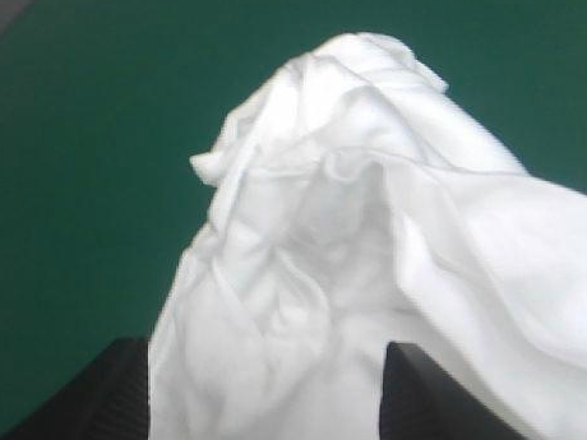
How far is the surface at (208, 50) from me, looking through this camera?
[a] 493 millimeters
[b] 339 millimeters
[b] 339 millimeters
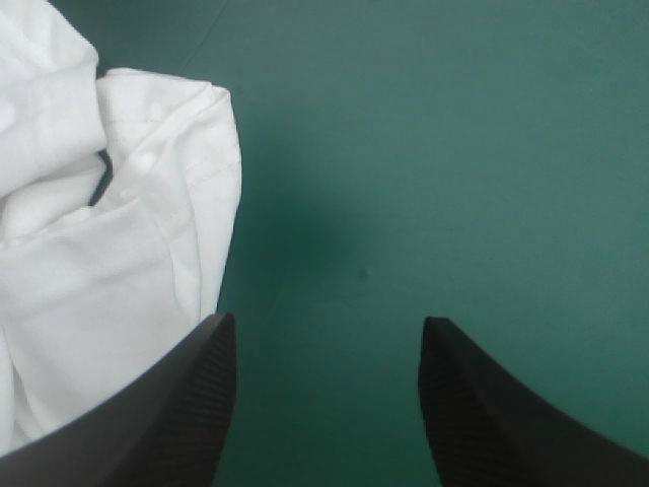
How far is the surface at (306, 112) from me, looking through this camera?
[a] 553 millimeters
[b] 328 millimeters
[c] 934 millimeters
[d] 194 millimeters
[d] 194 millimeters
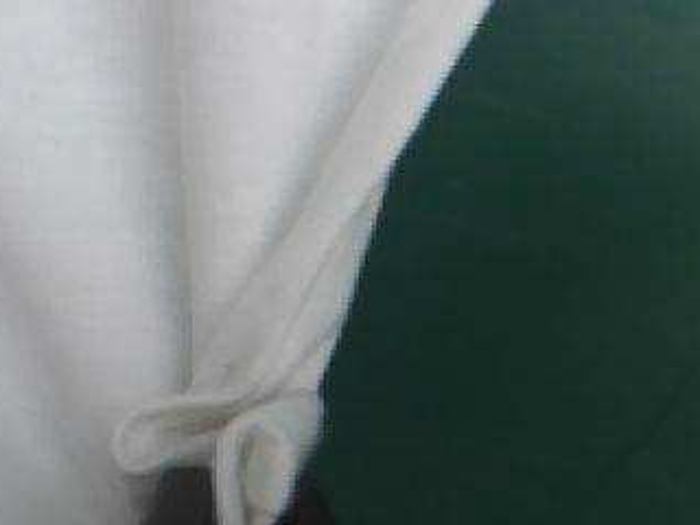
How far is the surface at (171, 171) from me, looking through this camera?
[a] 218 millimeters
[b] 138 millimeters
[b] 138 millimeters
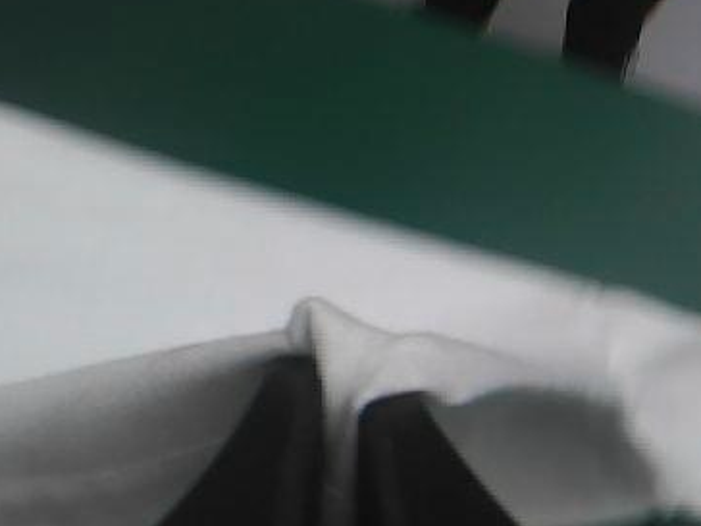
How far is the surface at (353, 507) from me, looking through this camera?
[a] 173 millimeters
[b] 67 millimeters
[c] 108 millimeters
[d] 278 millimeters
[c] 108 millimeters
